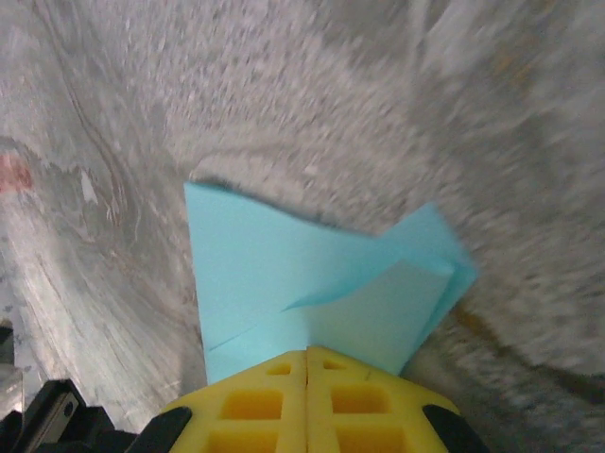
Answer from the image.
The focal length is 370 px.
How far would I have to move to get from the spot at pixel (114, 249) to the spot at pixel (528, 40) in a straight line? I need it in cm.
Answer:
19.0 cm
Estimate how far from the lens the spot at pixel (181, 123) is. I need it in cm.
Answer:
11.2 cm
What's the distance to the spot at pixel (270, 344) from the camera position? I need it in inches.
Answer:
4.1 in
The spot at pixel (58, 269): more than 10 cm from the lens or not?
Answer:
Yes
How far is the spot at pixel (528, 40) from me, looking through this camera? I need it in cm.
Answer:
4.8 cm
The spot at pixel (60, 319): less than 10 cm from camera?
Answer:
No
